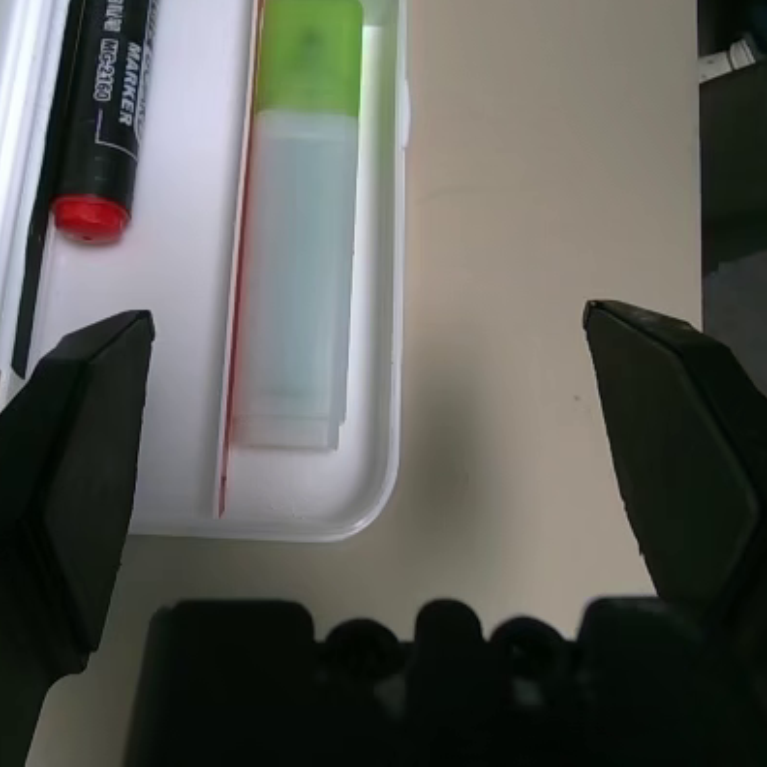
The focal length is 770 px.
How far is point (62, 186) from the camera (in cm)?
17.1
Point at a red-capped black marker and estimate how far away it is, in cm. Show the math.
Location: (111, 74)
Edges: (80, 32), (151, 42)
Size in the image = √((151 − 80)² + (42 − 32)²) = 72 px
True size ≈ 1.7 cm
Distance = focal length × true size / size in the image = 770 × 1.7 / 72 = 18.2 cm
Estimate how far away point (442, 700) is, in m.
0.059
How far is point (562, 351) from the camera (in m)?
0.179
